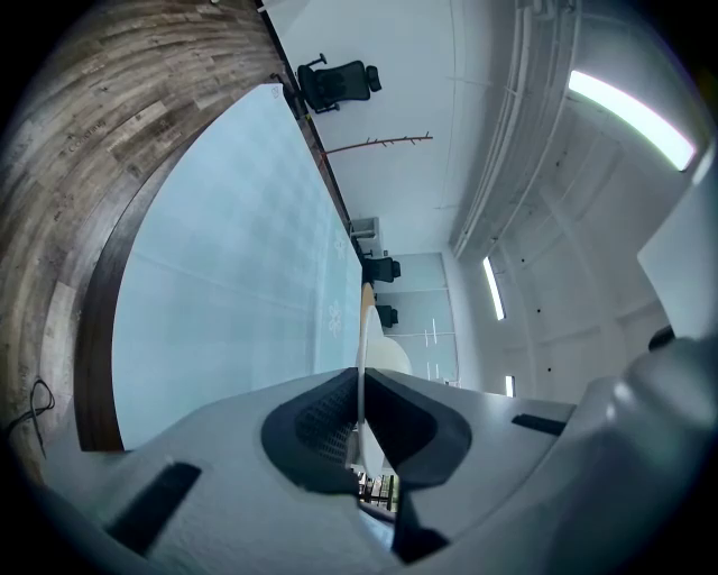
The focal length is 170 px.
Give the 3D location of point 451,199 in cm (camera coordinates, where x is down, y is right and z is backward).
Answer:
(-182.7, 195.5, -307.8)

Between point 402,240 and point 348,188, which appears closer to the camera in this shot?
point 348,188

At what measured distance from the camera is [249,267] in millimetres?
280

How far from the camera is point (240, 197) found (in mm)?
249

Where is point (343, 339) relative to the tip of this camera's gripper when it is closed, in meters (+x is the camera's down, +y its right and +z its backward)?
(0.206, -0.078, -0.693)

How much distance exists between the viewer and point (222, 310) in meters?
0.220

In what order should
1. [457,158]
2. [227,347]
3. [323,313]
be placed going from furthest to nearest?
[457,158] → [323,313] → [227,347]

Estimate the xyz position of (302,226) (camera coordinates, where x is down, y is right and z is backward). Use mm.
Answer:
(-178, -165, -473)

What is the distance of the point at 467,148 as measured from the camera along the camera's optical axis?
2.060m

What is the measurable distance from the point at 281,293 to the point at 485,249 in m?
4.545

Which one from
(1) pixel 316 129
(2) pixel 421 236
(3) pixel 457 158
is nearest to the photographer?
(1) pixel 316 129

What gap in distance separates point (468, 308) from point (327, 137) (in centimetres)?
441.3

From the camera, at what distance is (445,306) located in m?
3.730

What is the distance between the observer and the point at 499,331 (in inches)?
124.49

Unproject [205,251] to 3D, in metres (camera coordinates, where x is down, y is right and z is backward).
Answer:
(-0.051, -0.218, -0.193)

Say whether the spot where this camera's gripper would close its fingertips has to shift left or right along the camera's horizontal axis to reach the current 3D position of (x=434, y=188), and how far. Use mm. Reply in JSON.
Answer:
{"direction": "right", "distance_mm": 1482}

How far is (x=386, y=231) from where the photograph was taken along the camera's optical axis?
416.7 centimetres

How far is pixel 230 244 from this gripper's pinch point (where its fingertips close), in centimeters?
28.0

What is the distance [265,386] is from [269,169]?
0.471 m

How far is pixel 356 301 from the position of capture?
1096mm

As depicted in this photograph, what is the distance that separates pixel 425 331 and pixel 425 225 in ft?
8.313

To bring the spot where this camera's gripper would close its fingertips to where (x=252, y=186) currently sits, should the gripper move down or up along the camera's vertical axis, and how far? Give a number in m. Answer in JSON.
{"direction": "up", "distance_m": 0.250}

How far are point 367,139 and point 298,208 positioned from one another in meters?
2.649

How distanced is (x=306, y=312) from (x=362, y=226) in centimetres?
382.3

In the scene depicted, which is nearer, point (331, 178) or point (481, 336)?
point (331, 178)

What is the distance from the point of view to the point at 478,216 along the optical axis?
2.713 metres

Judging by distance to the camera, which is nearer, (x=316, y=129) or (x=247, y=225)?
(x=247, y=225)
